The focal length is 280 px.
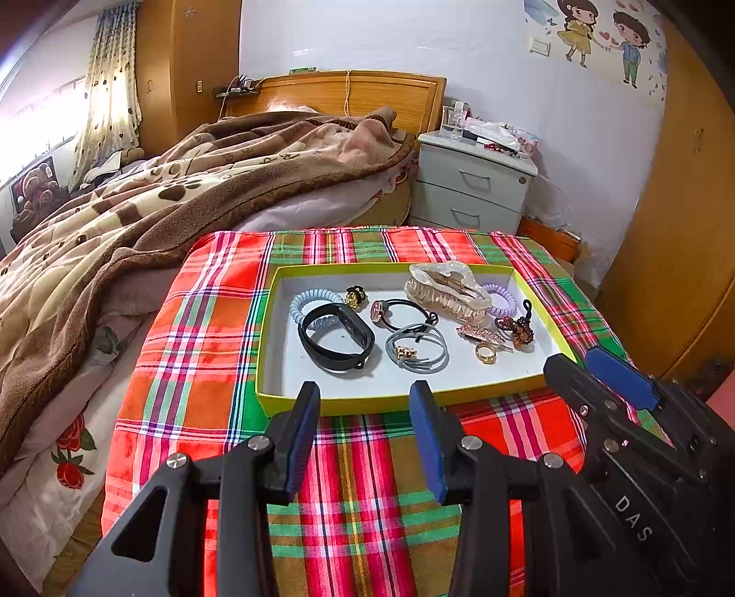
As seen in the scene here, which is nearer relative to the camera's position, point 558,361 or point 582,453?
point 558,361

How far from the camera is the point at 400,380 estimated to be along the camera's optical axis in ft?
0.75

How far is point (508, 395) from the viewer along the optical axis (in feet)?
0.74

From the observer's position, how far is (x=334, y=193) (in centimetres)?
60.4

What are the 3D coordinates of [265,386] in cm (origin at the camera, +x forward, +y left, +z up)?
(19.8, 7.4, -5.3)

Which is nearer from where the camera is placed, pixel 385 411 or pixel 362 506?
pixel 362 506

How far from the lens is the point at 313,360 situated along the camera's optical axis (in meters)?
0.24

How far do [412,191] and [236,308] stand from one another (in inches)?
32.96

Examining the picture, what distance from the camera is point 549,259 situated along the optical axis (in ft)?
1.32

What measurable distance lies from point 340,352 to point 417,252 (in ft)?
0.62

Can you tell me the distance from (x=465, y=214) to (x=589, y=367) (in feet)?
2.83

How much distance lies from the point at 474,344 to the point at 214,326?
259 millimetres

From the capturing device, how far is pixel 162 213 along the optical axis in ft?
1.49

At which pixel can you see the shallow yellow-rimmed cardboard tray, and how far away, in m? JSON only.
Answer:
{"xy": [271, 321], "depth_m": 0.244}

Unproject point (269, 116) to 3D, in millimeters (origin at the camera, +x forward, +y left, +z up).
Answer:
(1055, 449, 954)

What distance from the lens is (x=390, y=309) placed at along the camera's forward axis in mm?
287

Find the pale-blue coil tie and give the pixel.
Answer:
(305, 301)

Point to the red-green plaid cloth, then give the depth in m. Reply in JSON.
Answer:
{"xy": [198, 348], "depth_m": 0.234}

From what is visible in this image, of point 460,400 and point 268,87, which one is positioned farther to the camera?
point 268,87

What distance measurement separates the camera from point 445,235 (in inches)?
15.94
